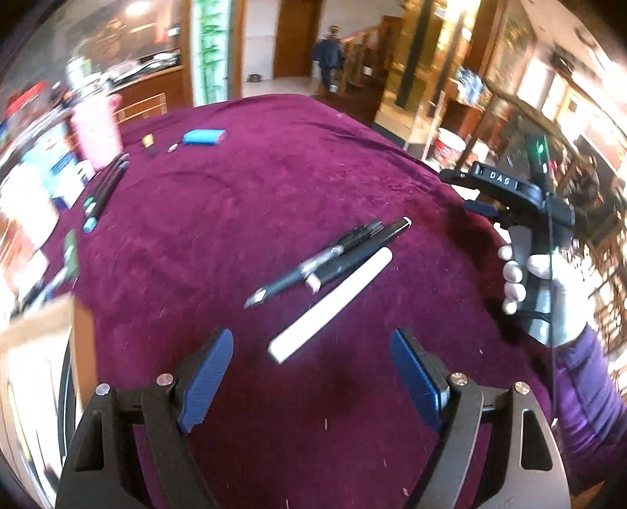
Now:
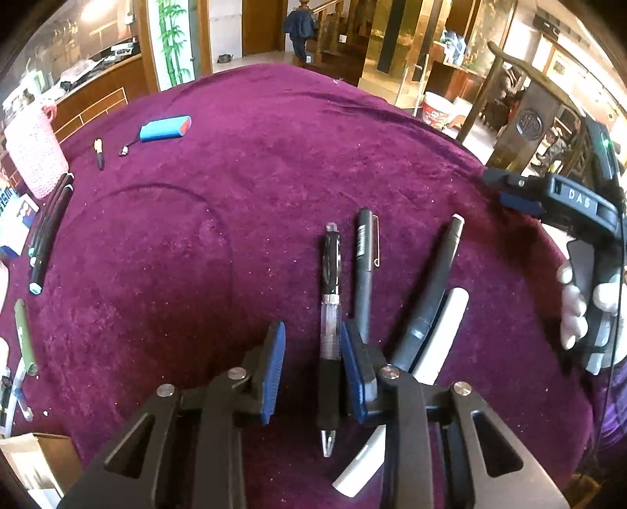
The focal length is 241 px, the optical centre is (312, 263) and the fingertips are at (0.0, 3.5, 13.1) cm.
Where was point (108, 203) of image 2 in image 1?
[159, 179]
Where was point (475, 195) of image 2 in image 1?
[431, 204]
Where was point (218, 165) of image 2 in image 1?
[242, 167]
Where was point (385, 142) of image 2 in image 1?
[363, 163]
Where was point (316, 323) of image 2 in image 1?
[287, 265]
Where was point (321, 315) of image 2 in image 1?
[290, 260]
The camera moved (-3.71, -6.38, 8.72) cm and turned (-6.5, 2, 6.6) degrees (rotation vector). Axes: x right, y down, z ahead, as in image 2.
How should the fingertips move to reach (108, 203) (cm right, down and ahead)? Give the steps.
Match in image 1: (159, 179)
Lens distortion: too large to triangulate
Depth ≈ 17.3 cm
Right of the camera ≈ -20.6 cm
Down from the camera ≈ -6.0 cm
Offset = (right, down, depth) - fingertips = (-20.6, -6.0, 17.3) - (0.0, 3.5, 13.1) = (-20.6, -9.5, 4.2) cm
Is that point where the fingertips would close? no
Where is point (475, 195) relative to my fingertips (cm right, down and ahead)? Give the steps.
Match in image 1: (431, 204)
Lens distortion: too large to triangulate
Depth ≈ 22.1 cm
Right of the camera ≈ 18.7 cm
Down from the camera ≈ -7.8 cm
Offset = (right, down, depth) - fingertips = (18.7, -7.8, 22.1) - (0.0, 3.5, 13.1) = (18.7, -11.3, 9.0) cm
Is that point where the fingertips would close? no
